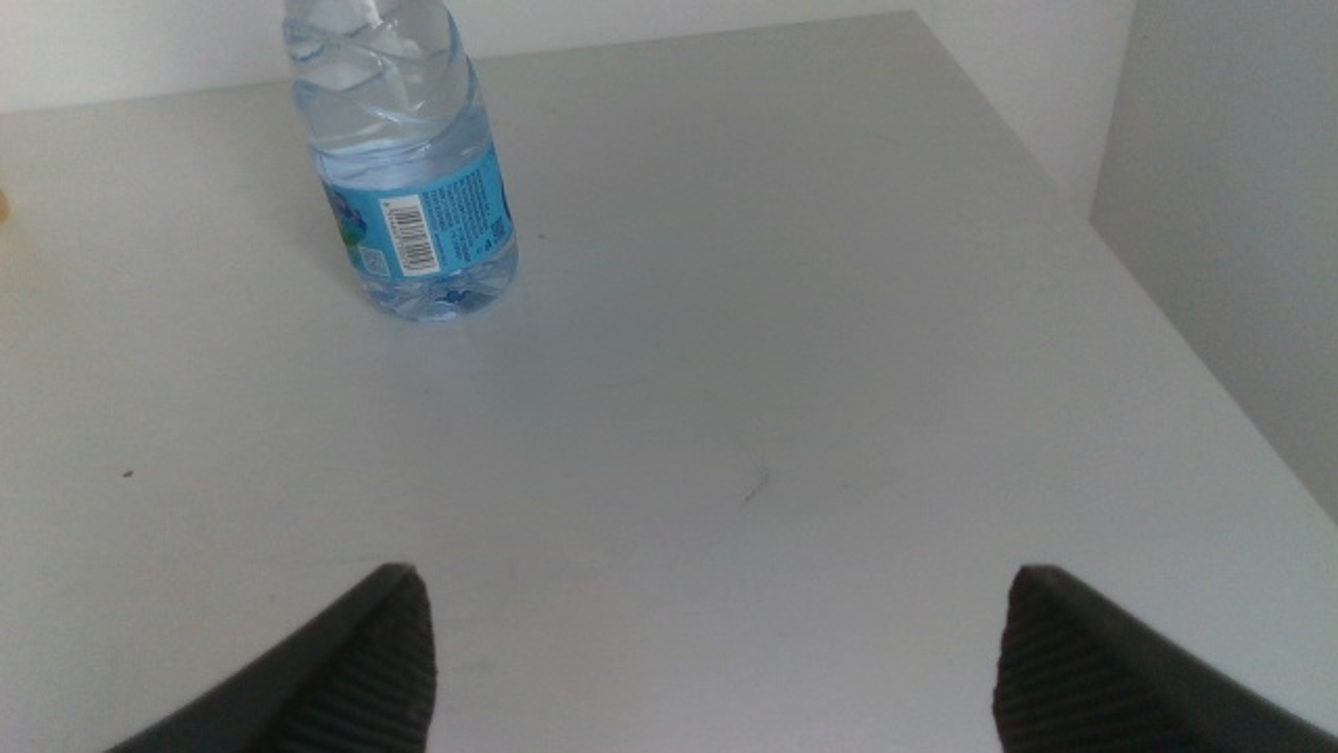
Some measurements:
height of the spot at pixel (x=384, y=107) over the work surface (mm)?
~89 millimeters

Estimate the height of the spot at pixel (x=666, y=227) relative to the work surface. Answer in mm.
~0 millimeters

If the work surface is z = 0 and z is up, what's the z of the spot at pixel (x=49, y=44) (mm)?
~45 millimeters

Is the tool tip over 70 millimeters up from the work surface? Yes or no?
Yes

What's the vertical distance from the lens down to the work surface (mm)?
~213 millimeters

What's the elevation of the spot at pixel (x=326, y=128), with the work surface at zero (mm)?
~82 millimeters

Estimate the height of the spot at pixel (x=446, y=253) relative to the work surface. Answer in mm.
~31 millimeters

